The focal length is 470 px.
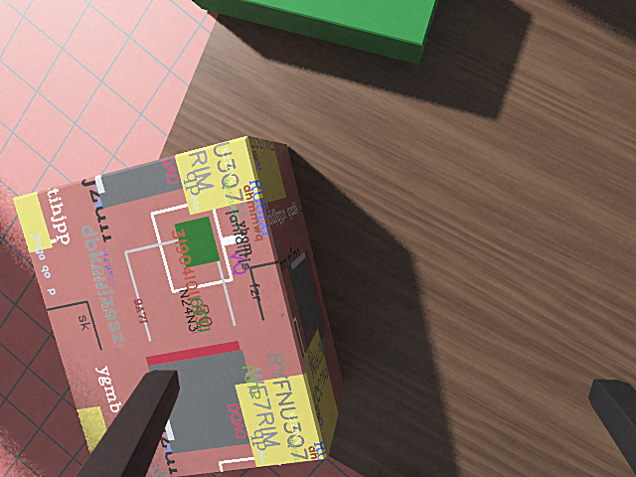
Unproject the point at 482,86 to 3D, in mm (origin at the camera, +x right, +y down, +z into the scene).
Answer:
(53, -49, 152)

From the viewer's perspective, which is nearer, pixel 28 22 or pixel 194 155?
pixel 194 155

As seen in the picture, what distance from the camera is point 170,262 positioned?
0.426 feet

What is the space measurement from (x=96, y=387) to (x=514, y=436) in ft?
0.461

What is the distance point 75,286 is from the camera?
0.446 feet

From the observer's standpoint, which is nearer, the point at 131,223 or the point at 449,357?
the point at 131,223

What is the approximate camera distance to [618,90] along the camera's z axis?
0.146m

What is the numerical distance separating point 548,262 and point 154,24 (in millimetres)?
160

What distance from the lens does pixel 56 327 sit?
0.139 m

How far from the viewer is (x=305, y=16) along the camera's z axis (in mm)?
135

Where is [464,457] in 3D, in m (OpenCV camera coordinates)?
(0.053, 0.080, 0.172)

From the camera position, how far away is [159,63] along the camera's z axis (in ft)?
0.557

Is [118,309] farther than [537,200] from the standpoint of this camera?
No

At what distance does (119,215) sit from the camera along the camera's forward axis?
0.427ft

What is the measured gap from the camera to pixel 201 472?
13.8 cm

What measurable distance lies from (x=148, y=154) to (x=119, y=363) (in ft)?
0.256

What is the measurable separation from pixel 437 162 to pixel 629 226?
0.210ft

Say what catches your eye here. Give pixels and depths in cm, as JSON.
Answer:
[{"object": "box", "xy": [193, 304], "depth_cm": 13.0}]
